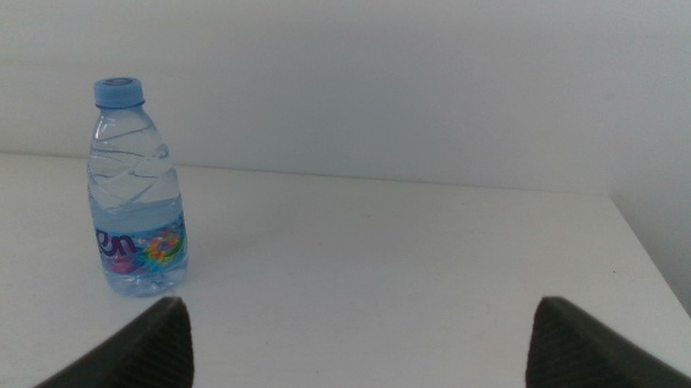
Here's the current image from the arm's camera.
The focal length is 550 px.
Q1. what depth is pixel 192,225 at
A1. about 54.3 centimeters

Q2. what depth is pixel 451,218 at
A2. about 57.8 centimeters

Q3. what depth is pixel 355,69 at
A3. about 60.4 centimeters

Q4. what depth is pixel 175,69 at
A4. about 62.5 centimeters

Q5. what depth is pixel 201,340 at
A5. about 39.0 centimeters

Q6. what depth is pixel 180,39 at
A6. about 61.0 centimeters

